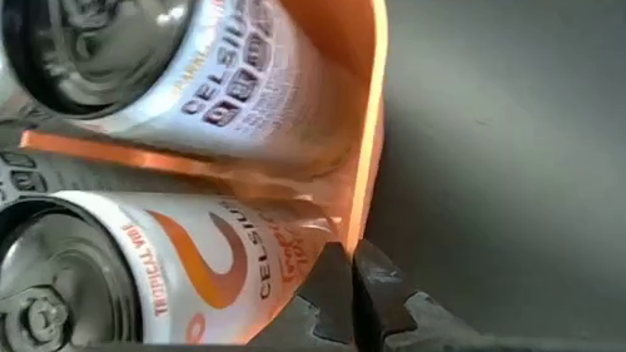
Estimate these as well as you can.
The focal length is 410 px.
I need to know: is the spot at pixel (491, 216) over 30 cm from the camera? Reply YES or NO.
NO
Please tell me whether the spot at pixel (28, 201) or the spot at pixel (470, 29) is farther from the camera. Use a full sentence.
Of the two, the spot at pixel (28, 201) and the spot at pixel (470, 29), the farther is the spot at pixel (470, 29).
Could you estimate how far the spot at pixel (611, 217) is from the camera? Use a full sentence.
Judging by eye, the spot at pixel (611, 217) is 18.9 cm from the camera.
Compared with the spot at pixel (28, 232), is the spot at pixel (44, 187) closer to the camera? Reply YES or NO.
NO
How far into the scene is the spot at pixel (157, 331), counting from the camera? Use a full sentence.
From the viewpoint of this photo, the spot at pixel (157, 331) is 8.9 cm away.
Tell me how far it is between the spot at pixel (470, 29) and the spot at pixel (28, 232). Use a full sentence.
The distance of the spot at pixel (470, 29) from the spot at pixel (28, 232) is about 20.9 cm.
